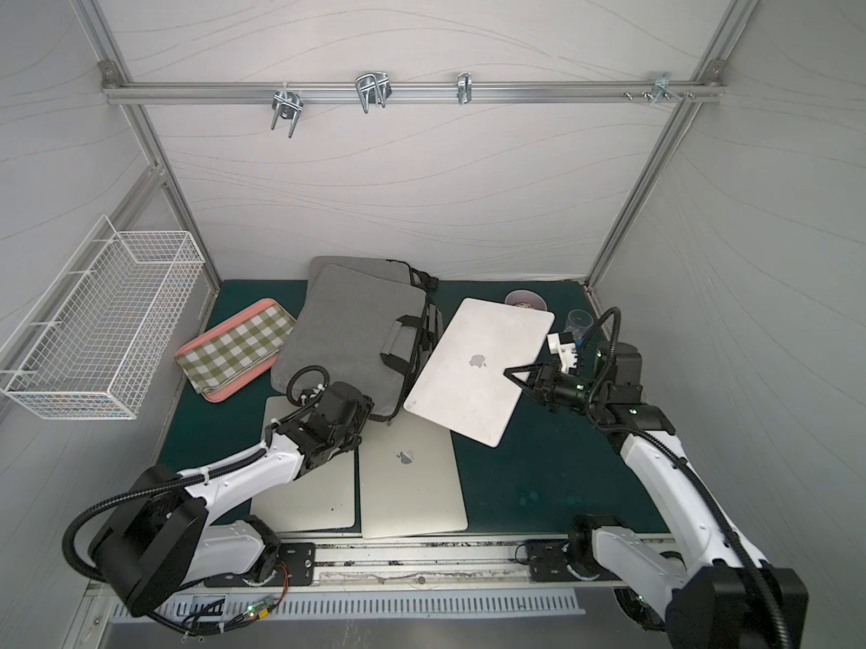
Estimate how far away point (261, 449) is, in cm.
55.2
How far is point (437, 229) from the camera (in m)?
1.14
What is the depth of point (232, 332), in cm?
110.5
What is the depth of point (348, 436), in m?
0.74
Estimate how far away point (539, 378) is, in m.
0.72
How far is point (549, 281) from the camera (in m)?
1.26
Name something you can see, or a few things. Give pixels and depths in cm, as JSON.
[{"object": "grey laptop sleeve bag", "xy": [378, 335], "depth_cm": 98.1}, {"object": "grey zippered laptop bag", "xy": [401, 271], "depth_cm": 116.0}, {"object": "clear plastic cup", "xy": [575, 322], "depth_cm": 106.8}, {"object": "pink bowl with contents", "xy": [530, 299], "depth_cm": 114.3}, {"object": "green checkered cloth", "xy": [214, 363], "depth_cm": 104.2}]
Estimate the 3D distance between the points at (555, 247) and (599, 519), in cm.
76.1
